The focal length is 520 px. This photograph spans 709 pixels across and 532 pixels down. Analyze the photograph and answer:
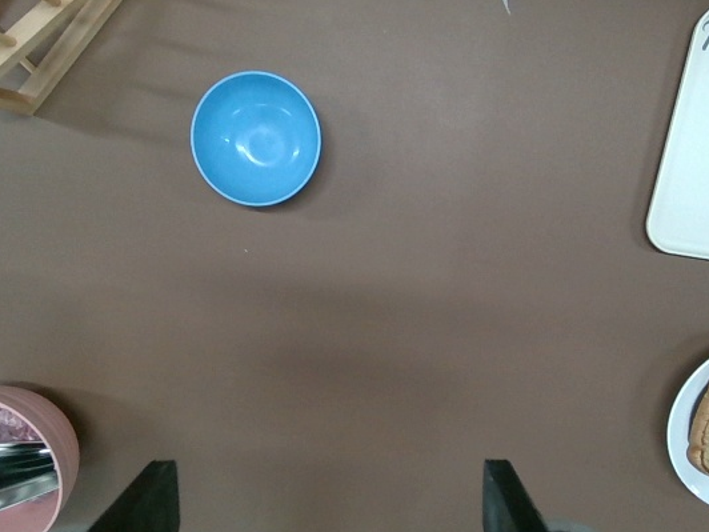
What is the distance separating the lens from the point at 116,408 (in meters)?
0.64

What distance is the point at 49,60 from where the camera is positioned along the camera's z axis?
0.56m

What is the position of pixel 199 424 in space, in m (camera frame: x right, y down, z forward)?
(-0.192, 0.197, 0.638)

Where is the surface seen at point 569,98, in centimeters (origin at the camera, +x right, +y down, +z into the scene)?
(23.2, -18.1, 55.2)

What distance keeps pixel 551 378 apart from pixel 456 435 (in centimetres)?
13.2

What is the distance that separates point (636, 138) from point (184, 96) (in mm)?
498

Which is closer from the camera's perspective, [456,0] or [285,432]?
[456,0]

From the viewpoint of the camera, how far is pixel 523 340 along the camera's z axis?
597 mm

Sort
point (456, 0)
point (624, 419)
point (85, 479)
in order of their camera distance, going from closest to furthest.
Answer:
1. point (456, 0)
2. point (624, 419)
3. point (85, 479)

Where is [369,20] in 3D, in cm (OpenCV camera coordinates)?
(1.7, -26.1, 55.2)

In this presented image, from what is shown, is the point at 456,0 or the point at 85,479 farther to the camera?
the point at 85,479

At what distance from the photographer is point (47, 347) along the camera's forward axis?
63.5 cm

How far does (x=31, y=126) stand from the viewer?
1.945 feet

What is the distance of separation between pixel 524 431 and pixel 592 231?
0.25 m

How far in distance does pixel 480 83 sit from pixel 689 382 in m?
0.40

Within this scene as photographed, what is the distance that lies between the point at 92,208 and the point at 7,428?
0.943 feet

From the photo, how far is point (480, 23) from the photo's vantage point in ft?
1.79

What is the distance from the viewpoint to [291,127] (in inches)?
22.04

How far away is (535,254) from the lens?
581 millimetres

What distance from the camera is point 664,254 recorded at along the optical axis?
0.57 meters

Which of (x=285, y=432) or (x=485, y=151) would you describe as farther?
(x=285, y=432)

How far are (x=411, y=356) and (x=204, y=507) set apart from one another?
33.1 centimetres

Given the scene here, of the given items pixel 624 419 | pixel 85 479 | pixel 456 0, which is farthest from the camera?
pixel 85 479
